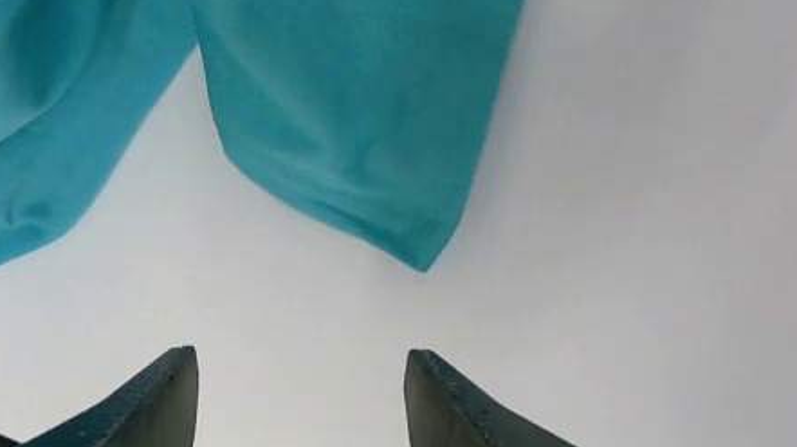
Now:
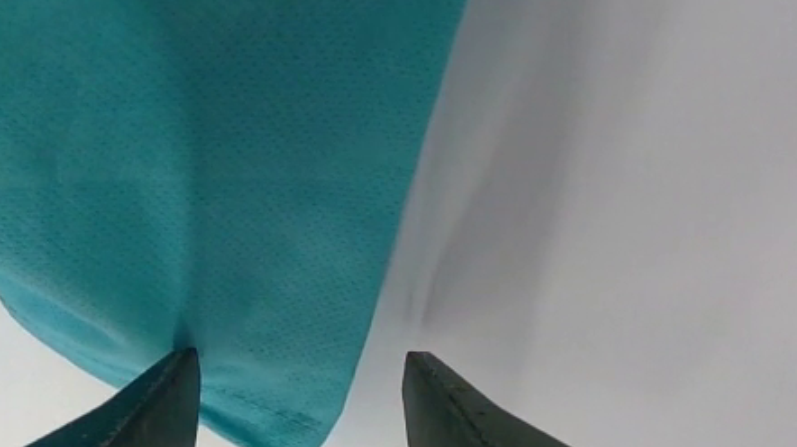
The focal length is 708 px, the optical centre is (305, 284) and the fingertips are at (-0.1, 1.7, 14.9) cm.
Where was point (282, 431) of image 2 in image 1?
[415, 235]
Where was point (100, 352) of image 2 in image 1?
[298, 159]
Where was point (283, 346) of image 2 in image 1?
[423, 157]
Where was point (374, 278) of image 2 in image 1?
[487, 100]
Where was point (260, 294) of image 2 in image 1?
[412, 111]
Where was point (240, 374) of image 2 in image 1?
[389, 186]
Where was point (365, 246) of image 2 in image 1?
[482, 74]
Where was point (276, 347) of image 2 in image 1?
[418, 158]
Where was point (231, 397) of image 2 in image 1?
[380, 209]
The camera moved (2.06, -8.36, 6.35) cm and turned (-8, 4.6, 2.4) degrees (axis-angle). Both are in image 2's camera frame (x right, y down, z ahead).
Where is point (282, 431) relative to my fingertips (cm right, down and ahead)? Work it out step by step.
Match in image 1: (415, 235)
Lens distortion: small
Corrected for the turn = (415, 235) rotated by (8, -4.6, -2.4) degrees = (355, 131)
Disparity in y = 131 - 431 = -300 px
Pixels from centre = 131 - 284 = -153 px
Depth = (focal length * move down - pixels from centre * move ahead) / disparity = (708 * (-8.36) - (-153) * 6.35) / (-300) = (-5918.88 - (-971.55)) / (-300) = -4947.33 / (-300) = 16.5 cm
Right of the camera = (x - centre x) * depth / focal length = (282 - 305) * 16.5 / 708 = -0.5 cm
Down from the camera = (y - centre y) * depth / focal length = (431 - 284) * 16.5 / 708 = 3.4 cm
From the fingertips = (right, down, depth) - fingertips = (-0.5, 3.4, 16.5) - (-0.1, 1.7, 14.9) = (-0.4, 1.7, 1.6) cm
Between the fingers? no
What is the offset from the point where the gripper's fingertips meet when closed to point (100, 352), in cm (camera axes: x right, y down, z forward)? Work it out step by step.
Match in image 1: (298, 159)
Lens distortion: small
Corrected for the turn = (298, 159) rotated by (8, -4.6, -2.4) degrees = (232, 55)
Disparity in y = 55 - 352 = -297 px
Pixels from centre = 55 - 284 = -229 px
Depth = (focal length * move down - pixels from centre * move ahead) / disparity = (708 * (-8.36) - (-229) * 6.35) / (-297) = (-5918.88 - (-1454.15)) / (-297) = -4464.73 / (-297) = 15.0 cm
Right of the camera = (x - centre x) * depth / focal length = (100 - 305) * 15.0 / 708 = -4.3 cm
Down from the camera = (y - centre y) * depth / focal length = (352 - 284) * 15.0 / 708 = 1.4 cm
From the fingertips = (right, down, depth) - fingertips = (-4.3, 1.4, 15.0) - (-0.1, 1.7, 14.9) = (-4.2, -0.3, 0.1) cm
Between the fingers? maybe
